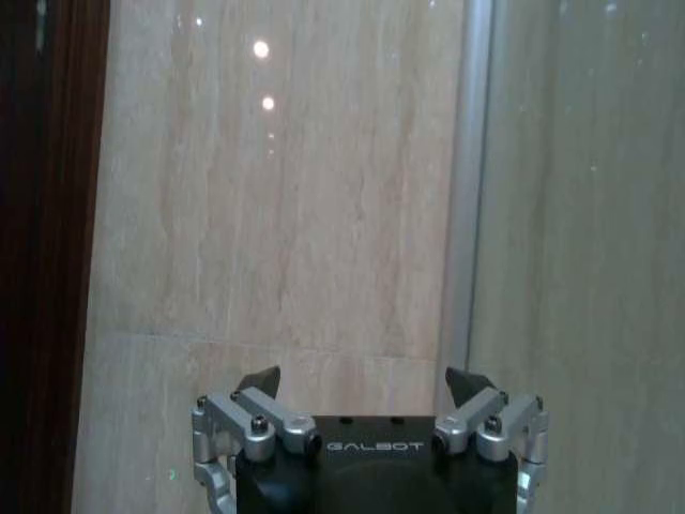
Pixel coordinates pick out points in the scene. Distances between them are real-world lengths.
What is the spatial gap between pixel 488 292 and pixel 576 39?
1.206 feet

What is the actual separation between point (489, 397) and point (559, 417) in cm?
54.1

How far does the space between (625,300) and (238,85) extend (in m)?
0.70

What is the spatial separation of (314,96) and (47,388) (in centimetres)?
45.0

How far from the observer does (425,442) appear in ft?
0.46

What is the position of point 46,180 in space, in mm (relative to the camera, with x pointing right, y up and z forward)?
(-377, 76, 433)

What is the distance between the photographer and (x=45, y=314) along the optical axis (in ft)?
1.41

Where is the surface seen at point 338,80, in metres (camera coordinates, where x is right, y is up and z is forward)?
(-0.013, 0.202, 0.520)

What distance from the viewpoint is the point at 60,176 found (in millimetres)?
434

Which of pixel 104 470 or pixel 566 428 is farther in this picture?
pixel 566 428

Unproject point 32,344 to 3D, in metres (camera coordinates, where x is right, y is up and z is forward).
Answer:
(-0.392, -0.077, 0.429)

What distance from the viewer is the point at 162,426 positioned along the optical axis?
1.546ft

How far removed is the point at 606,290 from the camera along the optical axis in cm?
60.9

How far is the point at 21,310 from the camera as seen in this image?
1.411ft

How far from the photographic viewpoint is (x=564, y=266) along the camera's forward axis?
0.59m

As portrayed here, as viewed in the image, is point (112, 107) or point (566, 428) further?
point (566, 428)

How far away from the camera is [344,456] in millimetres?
133

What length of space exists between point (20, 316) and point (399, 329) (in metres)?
0.50

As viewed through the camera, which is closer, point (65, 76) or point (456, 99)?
point (65, 76)

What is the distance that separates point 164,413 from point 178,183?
0.24 metres

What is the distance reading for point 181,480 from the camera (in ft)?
1.56
